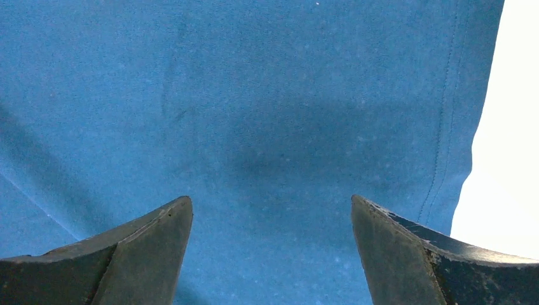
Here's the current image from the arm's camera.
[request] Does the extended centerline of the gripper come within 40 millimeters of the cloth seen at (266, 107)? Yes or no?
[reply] Yes.
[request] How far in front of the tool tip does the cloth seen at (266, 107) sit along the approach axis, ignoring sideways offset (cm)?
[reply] Something like 5.5 centimeters.
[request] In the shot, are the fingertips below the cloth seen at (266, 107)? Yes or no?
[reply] Yes.
